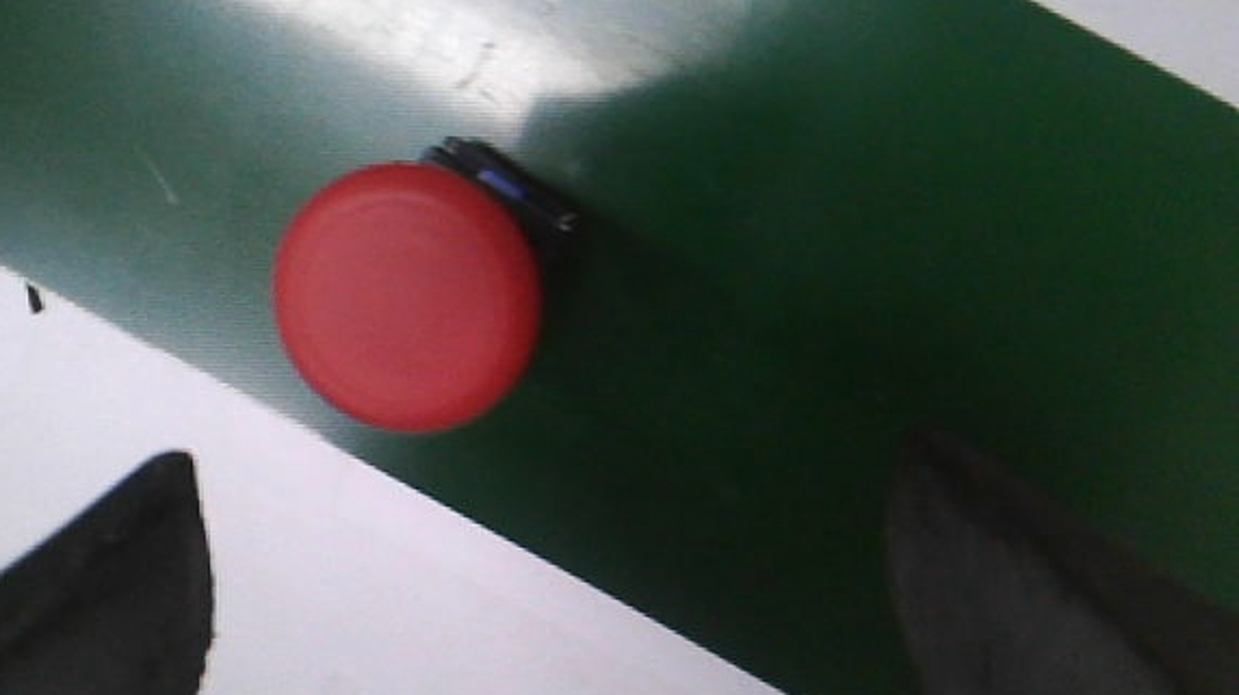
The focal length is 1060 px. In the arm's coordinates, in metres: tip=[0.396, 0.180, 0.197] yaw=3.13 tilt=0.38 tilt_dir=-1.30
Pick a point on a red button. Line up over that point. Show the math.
Red button: at (408, 284)
Spot straight below the gripper: (607, 387)
Error right in the picture ~ -0.023 m
Error up in the picture ~ 0.026 m
Picture right, in the arm's axes = (cos(yaw), sin(yaw)) = (cos(3.13), sin(3.13)) = (-1.000, 0.012)
Picture up, in the arm's axes = (-sin(yaw), cos(yaw)) = (-0.012, -1.000)
Move = error right * picture right + error up * picture up = -0.023 * (-1.000, 0.012) + 0.026 * (-0.012, -1.000) = (0.023, -0.026) m
Target = tip + move = (0.396, 0.180) + (0.023, -0.026) = (0.419, 0.154) m
Distance to move = sqrt(0.023**2 + (-0.026)**2) = 0.035 m
Lined up to begin with (within 0.02 m)? 0.035 >= 0.02, so no
